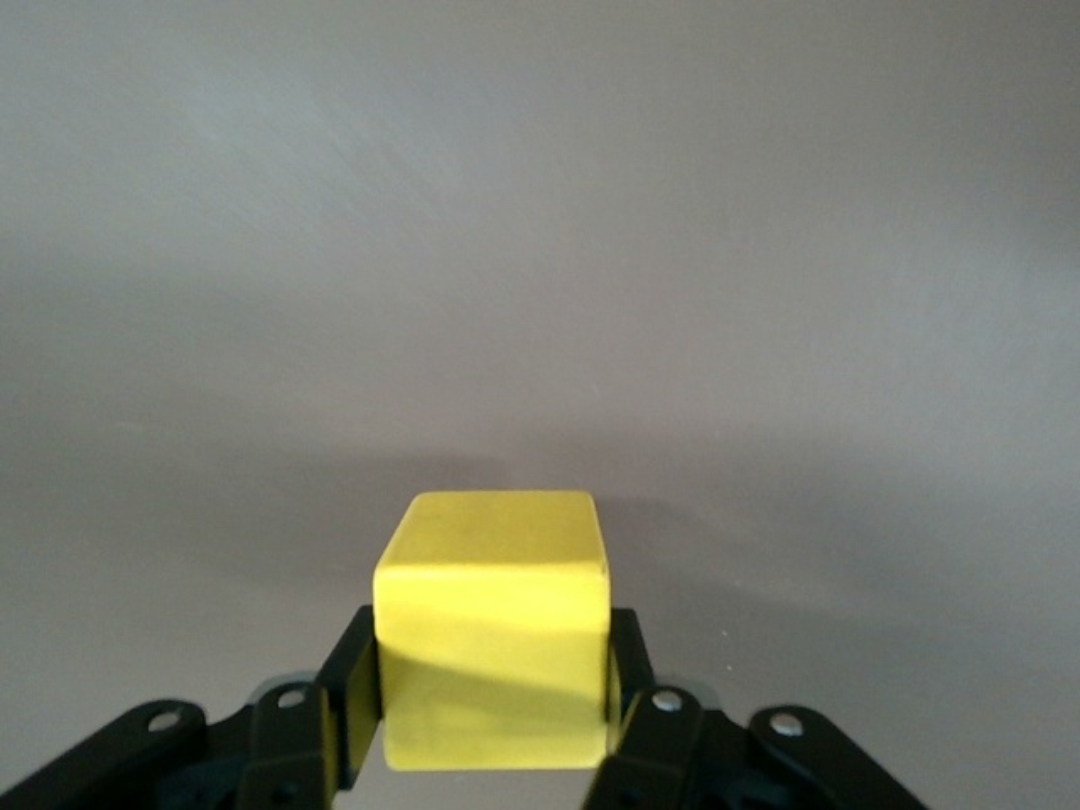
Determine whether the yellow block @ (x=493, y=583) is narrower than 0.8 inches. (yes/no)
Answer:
No.
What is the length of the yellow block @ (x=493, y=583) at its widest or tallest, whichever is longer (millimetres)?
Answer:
About 69 millimetres.
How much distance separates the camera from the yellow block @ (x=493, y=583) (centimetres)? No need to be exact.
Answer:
Maybe 14 centimetres.
